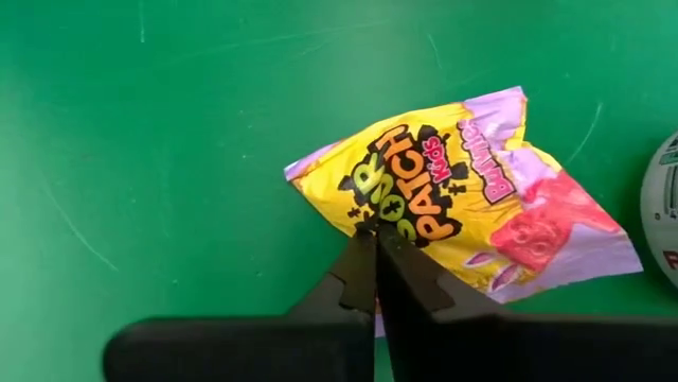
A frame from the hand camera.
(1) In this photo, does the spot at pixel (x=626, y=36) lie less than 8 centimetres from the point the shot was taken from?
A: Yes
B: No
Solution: B
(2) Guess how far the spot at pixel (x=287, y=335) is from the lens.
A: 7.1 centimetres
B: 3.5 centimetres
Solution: B
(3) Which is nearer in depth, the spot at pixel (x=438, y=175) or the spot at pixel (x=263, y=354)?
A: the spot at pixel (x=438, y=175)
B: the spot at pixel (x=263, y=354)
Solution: B
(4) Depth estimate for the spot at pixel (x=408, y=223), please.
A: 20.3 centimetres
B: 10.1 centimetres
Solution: B
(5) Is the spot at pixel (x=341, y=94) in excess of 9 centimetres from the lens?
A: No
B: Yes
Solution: B
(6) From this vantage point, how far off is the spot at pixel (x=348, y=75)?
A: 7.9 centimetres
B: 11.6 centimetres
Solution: B
